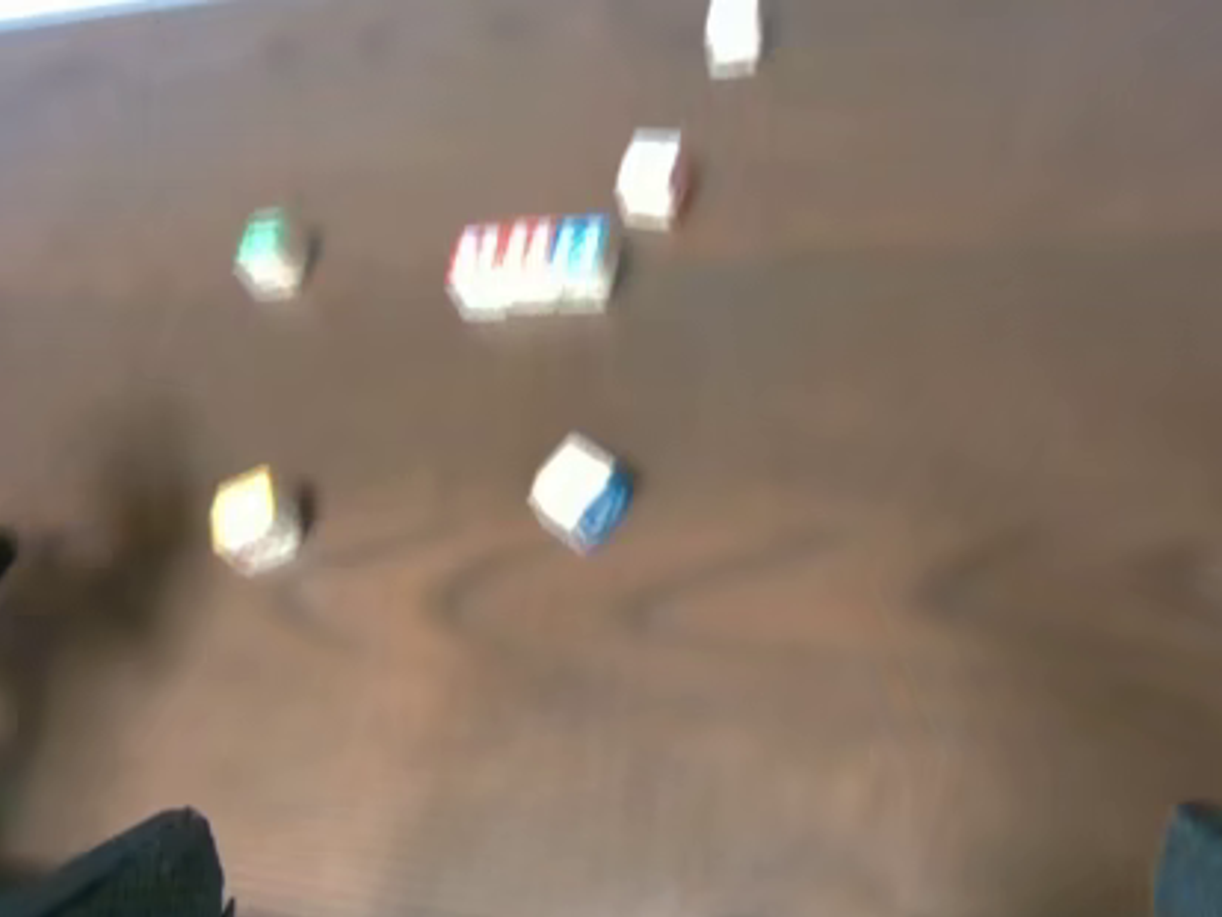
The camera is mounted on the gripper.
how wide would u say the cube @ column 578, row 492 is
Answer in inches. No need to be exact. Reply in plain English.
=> To fit around the cube @ column 578, row 492, the fingers should spread 2 in.
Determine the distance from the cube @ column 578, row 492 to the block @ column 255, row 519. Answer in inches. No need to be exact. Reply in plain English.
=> The cube @ column 578, row 492 and the block @ column 255, row 519 are 7 in apart.
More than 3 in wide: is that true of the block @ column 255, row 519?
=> Nope
